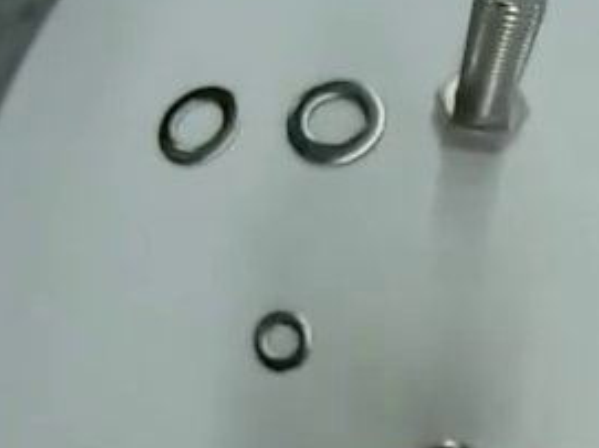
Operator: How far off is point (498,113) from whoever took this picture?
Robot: 5.5 inches
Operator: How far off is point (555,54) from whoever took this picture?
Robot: 6.4 inches
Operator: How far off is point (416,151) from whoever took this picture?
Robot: 6.2 inches
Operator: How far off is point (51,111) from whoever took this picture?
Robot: 8.2 inches
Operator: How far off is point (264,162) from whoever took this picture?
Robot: 6.7 inches
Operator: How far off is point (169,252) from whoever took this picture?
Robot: 6.5 inches
